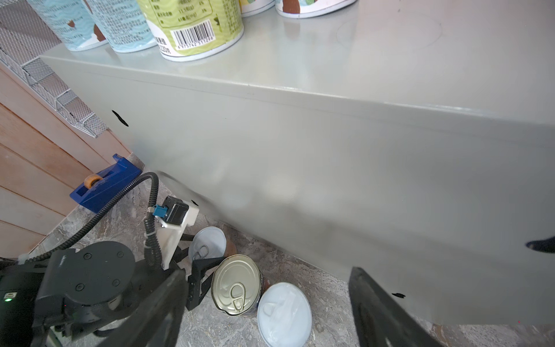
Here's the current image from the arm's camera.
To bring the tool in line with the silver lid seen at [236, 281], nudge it left.
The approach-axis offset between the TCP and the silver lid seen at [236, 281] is 12.2 centimeters.
